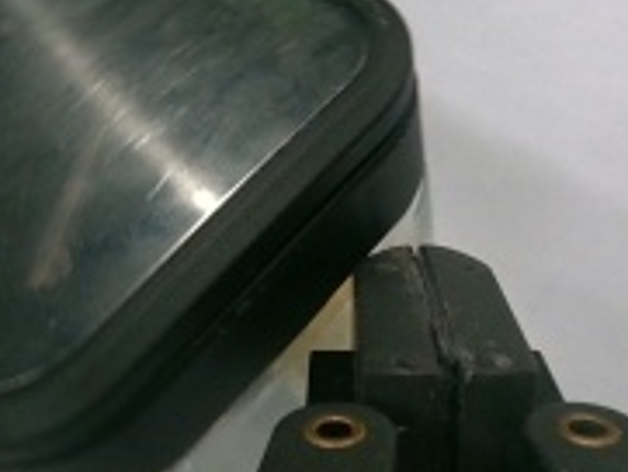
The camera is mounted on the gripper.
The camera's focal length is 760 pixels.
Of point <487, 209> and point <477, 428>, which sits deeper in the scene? point <487, 209>
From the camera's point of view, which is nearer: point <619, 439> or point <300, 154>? point <619, 439>
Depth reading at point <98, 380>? 8.4 cm
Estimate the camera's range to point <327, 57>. 9.7 cm
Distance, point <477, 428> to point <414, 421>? 0.6 cm
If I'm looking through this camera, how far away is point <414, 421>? 7.5 cm
